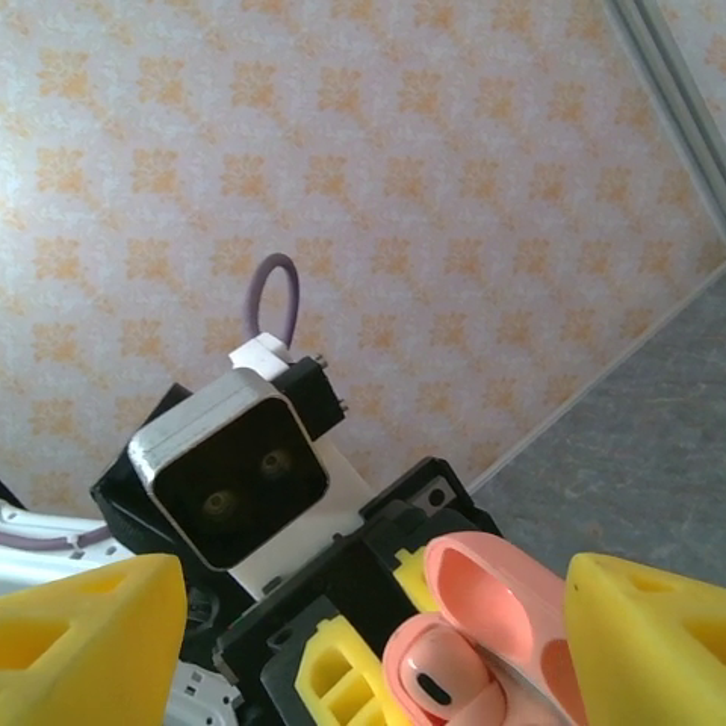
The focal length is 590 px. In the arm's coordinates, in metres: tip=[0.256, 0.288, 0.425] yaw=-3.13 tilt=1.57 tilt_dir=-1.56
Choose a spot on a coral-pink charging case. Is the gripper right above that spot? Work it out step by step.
Coral-pink charging case: pixel (492, 590)
Where the gripper would land: (514, 713)
Offset right in the picture ≈ 0.006 m (measured in the arm's xy plane; from this camera angle, the point appears left of the landing spot)
Offset up in the picture ≈ 0.016 m
Picture right, in the arm's axes = (cos(yaw), sin(yaw)) = (cos(-3.13), sin(-3.13)) = (-1.000, -0.012)
Picture up, in the arm's axes = (-sin(yaw), cos(yaw)) = (0.012, -1.000)
Move = offset right · picture right + offset up · picture up = 0.006 · (-1.000, -0.012) + 0.016 · (0.012, -1.000) = (-0.006, -0.016) m
Target = tip + move = (0.256, 0.288) + (-0.006, -0.016) = (0.250, 0.272) m
Distance to move = √((-0.006)² + (-0.016)²) = 0.017 m
Lined up (within 0.02 m)? 0.017 < 0.02, so yes
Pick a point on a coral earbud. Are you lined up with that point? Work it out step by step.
Coral earbud: pixel (445, 673)
Where the gripper would land: (514, 713)
Offset right in the picture ≈ -0.009 m
Offset up in the picture ≈ 0.006 m
Picture right, in the arm's axes = (cos(yaw), sin(yaw)) = (cos(-3.13), sin(-3.13)) = (-1.000, -0.012)
Picture up, in the arm's axes = (-sin(yaw), cos(yaw)) = (0.012, -1.000)
Move = offset right · picture right + offset up · picture up = -0.009 · (-1.000, -0.012) + 0.006 · (0.012, -1.000) = (0.009, -0.006) m
Target = tip + move = (0.256, 0.288) + (0.009, -0.006) = (0.265, 0.282) m
Distance to move = √(0.009² + (-0.006)²) = 0.011 m
Lined up (within 0.02 m)? 0.011 < 0.02, so yes
